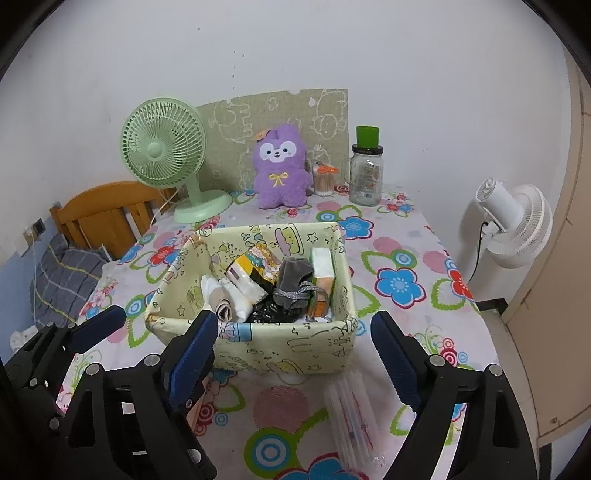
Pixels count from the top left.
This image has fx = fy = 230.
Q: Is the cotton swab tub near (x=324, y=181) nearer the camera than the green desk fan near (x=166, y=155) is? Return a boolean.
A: False
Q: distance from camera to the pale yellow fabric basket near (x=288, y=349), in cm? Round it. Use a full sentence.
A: The pale yellow fabric basket near (x=288, y=349) appears at a camera distance of 18 cm.
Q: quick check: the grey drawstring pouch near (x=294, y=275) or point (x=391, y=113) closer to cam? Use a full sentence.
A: Between the grey drawstring pouch near (x=294, y=275) and point (x=391, y=113), the lens is nearest to the grey drawstring pouch near (x=294, y=275).
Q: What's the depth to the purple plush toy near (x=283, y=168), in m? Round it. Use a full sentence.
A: From where the picture was taken, the purple plush toy near (x=283, y=168) is about 0.51 m away.
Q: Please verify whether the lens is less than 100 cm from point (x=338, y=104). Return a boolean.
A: True
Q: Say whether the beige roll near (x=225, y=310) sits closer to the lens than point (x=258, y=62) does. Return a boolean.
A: True
